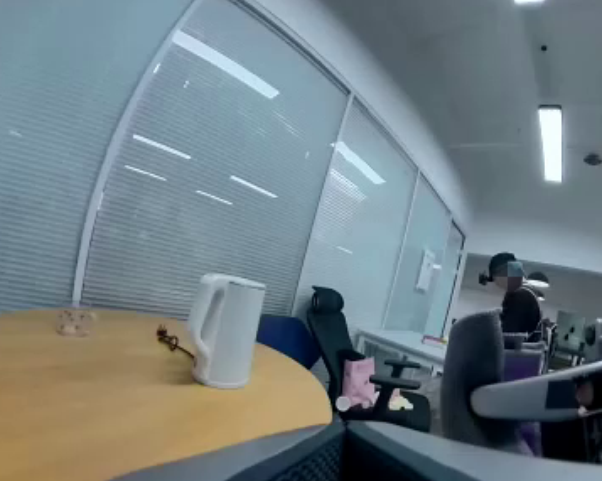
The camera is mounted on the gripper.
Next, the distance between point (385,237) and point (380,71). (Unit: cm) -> Estimated: 141.1 cm.
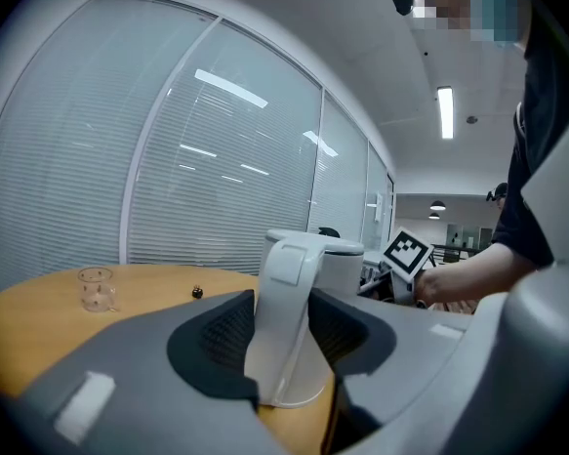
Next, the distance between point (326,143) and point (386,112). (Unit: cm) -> Estimated: 248.0 cm.
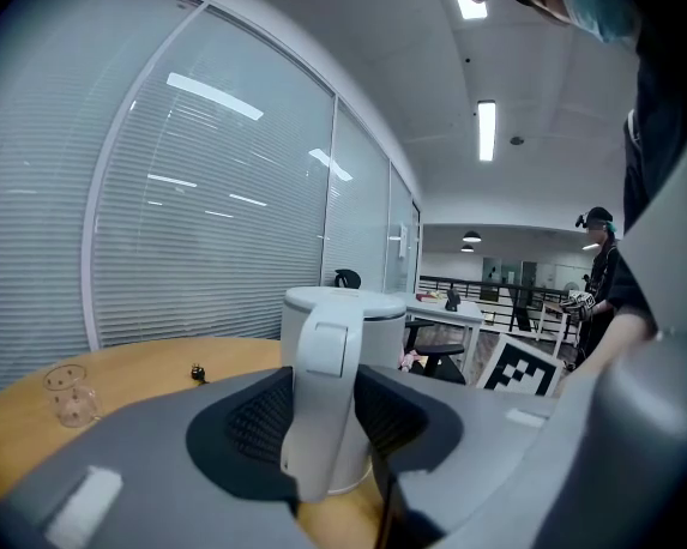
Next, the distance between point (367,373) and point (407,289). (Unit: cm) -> Estimated: 315.1 cm.
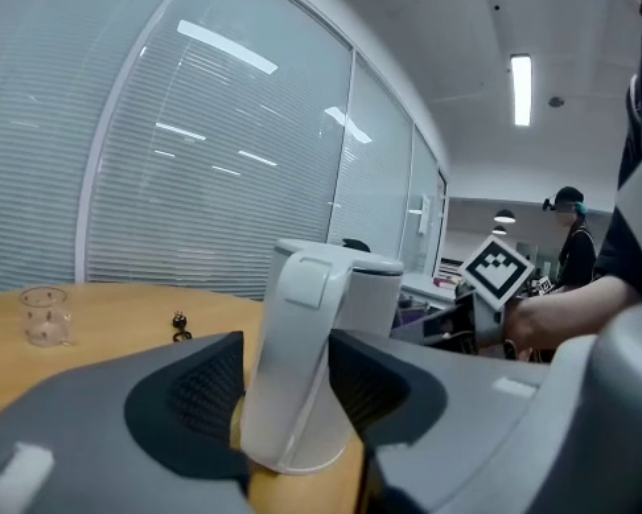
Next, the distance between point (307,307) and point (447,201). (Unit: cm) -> Estimated: 415.0 cm.
